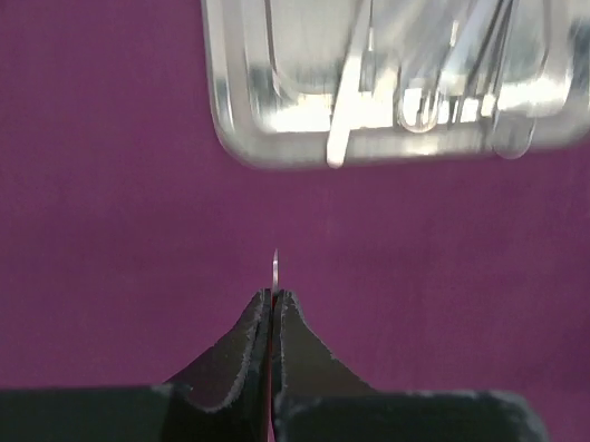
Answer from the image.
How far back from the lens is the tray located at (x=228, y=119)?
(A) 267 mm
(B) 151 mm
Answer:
(A)
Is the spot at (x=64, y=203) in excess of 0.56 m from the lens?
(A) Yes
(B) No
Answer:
(B)
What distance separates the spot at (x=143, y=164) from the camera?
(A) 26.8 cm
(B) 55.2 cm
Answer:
(A)
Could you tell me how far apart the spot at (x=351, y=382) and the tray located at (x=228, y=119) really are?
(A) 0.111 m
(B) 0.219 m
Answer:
(B)
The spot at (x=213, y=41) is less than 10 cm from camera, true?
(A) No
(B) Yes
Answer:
(A)
